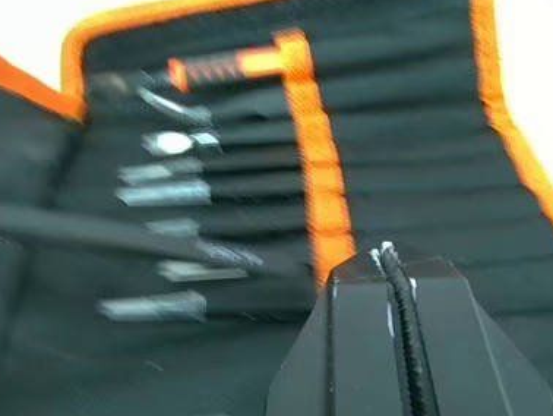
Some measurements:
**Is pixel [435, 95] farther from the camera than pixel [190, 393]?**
yes

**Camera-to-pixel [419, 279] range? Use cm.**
7.4 centimeters

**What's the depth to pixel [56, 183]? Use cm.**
20.8 centimeters

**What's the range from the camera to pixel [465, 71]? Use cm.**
20.9 centimeters

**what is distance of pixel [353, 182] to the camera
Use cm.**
18.8 centimeters

